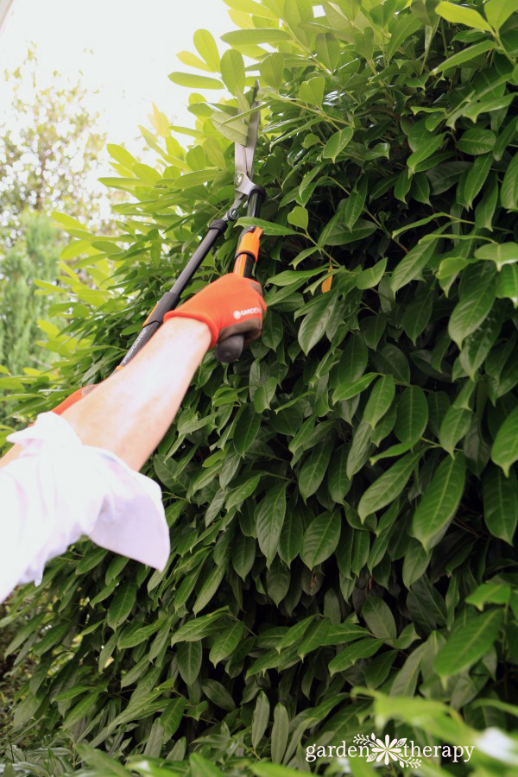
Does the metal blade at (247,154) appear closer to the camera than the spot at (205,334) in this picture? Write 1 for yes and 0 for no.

0

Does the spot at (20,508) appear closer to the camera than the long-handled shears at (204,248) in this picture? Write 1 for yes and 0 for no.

1

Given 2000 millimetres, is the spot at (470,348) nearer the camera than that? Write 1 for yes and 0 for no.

1

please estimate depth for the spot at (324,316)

Looks like 128.8 centimetres.

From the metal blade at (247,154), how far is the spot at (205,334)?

Close to 35.0 centimetres.

